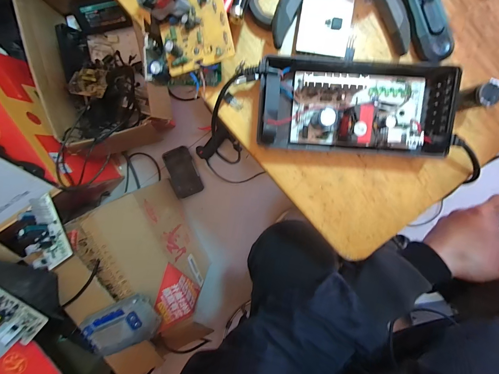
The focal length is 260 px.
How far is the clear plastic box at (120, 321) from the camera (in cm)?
55.5
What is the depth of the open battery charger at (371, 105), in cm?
24.9
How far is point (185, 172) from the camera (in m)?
0.840
